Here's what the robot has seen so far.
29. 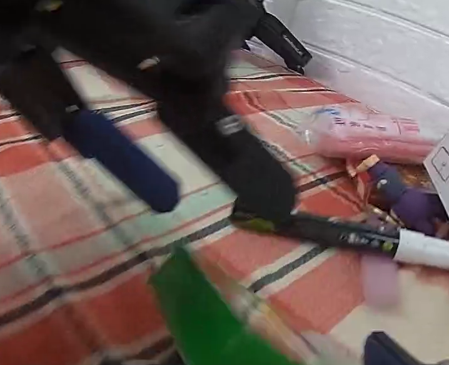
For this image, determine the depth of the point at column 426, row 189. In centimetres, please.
approx. 31.8 centimeters
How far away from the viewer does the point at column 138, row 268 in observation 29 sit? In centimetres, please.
approx. 22.3 centimeters
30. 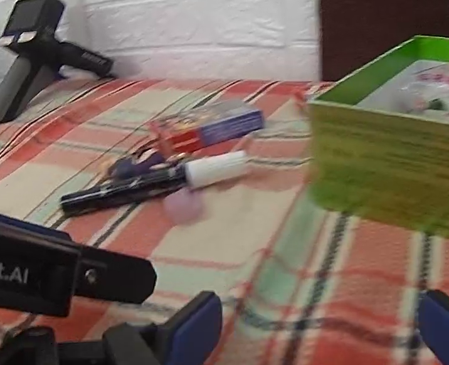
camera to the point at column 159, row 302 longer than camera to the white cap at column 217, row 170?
no
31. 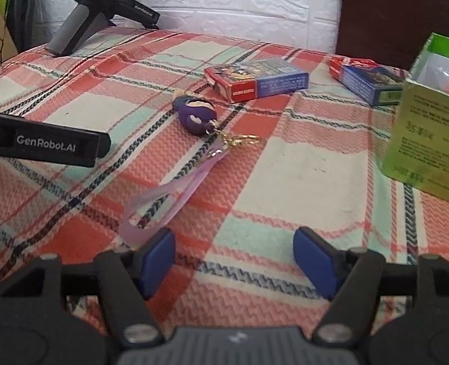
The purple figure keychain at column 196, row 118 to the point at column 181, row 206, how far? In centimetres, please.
approx. 7.7 centimeters
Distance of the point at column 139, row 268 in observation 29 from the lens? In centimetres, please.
approx. 22.3 centimeters
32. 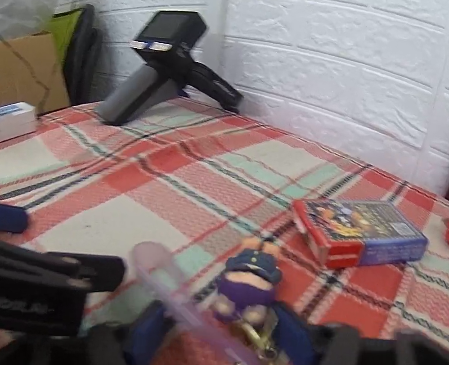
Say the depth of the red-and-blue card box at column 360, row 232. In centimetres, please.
approx. 20.7 centimeters
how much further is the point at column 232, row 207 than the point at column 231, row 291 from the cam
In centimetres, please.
approx. 12.1 centimeters
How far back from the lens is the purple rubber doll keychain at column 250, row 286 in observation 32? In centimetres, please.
approx. 12.6 centimeters
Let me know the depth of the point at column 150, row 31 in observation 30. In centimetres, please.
approx. 64.3 centimeters
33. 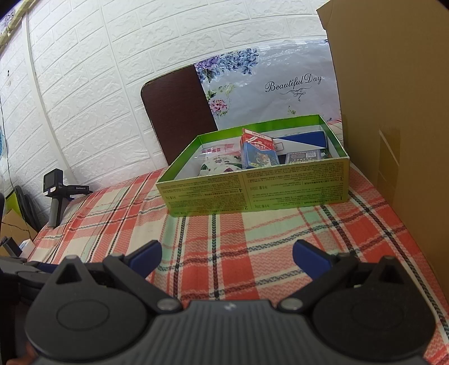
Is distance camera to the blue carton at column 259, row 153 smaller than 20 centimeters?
no
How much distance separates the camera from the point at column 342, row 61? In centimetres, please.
approx. 23.5 centimeters
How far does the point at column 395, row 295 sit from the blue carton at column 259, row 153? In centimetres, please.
approx. 28.9 centimeters
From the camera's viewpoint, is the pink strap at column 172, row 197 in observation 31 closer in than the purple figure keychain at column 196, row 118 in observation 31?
yes
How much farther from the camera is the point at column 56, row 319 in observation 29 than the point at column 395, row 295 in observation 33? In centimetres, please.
13.5 centimeters
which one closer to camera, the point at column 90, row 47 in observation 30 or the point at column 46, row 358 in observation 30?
the point at column 46, row 358 in observation 30
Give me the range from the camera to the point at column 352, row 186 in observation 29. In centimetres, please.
approx. 33.9 centimeters
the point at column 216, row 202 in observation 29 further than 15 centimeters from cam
yes
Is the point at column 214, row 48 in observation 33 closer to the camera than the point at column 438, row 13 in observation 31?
no
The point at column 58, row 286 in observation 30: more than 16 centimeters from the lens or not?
no
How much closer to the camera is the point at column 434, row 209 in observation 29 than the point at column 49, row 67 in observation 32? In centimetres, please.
25.2 centimeters
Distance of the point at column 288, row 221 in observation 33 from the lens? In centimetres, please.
approx. 26.2 centimeters
